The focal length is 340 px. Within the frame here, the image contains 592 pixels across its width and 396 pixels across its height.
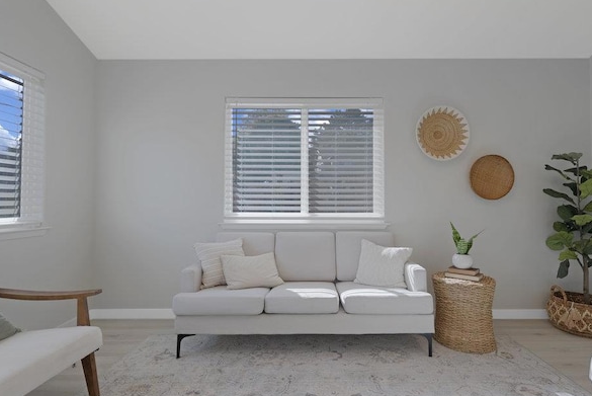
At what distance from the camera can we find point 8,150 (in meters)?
2.79

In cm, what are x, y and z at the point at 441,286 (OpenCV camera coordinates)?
(125, 75, 285)

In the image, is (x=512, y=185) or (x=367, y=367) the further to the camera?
(x=512, y=185)

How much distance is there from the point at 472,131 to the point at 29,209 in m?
4.26

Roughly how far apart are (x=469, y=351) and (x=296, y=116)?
109 inches

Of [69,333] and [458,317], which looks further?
[458,317]

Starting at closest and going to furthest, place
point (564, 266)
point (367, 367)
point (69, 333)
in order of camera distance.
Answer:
1. point (69, 333)
2. point (367, 367)
3. point (564, 266)

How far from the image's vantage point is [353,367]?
97.9 inches

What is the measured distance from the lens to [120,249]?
3.66 meters

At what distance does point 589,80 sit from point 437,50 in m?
1.68

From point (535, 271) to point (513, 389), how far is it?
1803mm

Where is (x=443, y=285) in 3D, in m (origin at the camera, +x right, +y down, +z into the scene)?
(1.26, 0.74, 2.83)

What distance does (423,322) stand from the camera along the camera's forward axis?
2.61 metres

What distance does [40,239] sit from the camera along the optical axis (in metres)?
3.00

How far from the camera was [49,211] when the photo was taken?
3.11 meters

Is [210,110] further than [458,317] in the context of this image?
Yes

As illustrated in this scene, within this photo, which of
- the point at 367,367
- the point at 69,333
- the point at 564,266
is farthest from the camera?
the point at 564,266

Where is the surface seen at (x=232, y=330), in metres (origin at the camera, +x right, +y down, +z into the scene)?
(-0.50, 1.04, 2.66)

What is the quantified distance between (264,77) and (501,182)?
2.73 m

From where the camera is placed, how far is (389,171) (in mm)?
3601

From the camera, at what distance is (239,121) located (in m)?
3.76

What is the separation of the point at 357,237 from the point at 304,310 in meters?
1.01

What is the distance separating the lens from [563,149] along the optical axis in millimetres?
3496
